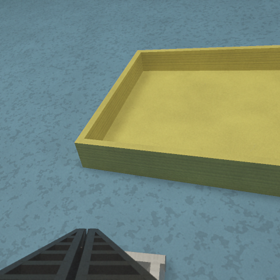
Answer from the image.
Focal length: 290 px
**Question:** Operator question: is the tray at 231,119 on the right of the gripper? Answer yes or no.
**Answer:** Yes.

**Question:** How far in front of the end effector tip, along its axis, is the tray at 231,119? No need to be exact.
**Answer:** Approximately 54 millimeters.

